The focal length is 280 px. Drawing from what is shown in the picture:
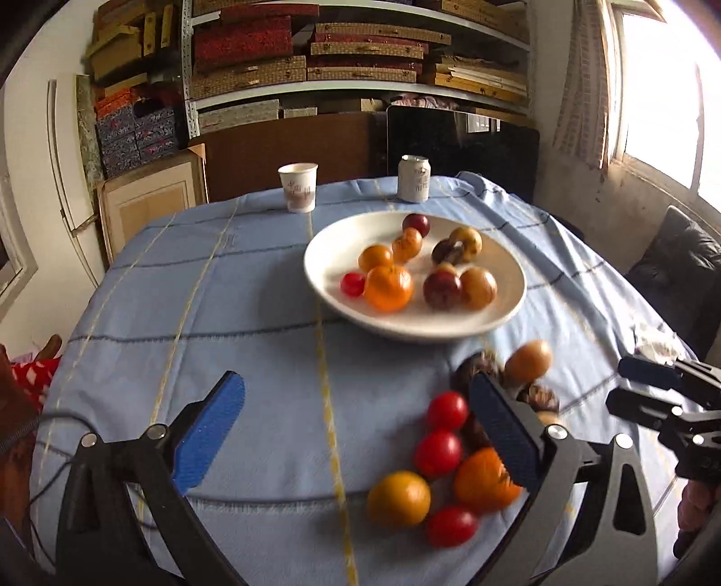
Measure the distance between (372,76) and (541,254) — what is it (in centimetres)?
117.9

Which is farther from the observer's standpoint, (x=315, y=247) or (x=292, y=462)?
(x=315, y=247)

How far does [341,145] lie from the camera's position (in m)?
1.16

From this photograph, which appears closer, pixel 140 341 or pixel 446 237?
pixel 140 341

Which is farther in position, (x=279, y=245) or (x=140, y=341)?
(x=279, y=245)

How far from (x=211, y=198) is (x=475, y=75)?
4.912 feet

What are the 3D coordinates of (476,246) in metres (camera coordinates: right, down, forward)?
(0.150, -0.063, 0.321)

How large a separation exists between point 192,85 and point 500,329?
144.2 cm

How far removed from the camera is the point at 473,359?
208mm

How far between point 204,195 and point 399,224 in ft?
3.53

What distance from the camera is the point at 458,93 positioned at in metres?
1.10

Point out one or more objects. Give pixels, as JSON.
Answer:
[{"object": "plate", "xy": [504, 310]}]

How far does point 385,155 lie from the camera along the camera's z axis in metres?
1.21

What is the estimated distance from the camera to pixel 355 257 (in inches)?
13.87

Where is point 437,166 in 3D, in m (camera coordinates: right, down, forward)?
(0.398, -0.642, 1.218)

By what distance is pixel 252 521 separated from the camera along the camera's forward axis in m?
0.13

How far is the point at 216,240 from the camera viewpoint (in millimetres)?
418

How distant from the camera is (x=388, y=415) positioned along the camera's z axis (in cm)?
19.6
